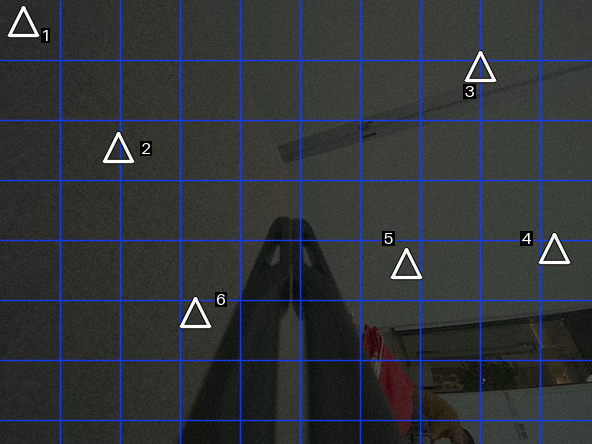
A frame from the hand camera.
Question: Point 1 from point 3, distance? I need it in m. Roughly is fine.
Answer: ~0.73 metres

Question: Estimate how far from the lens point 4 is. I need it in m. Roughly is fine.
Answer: ~0.93 metres

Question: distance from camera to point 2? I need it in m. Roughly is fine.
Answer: ~0.16 metres

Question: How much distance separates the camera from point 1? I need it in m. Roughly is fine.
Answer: ~0.12 metres

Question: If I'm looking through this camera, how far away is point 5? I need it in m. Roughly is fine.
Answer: ~1.05 metres

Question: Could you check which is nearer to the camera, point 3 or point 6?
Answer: point 6

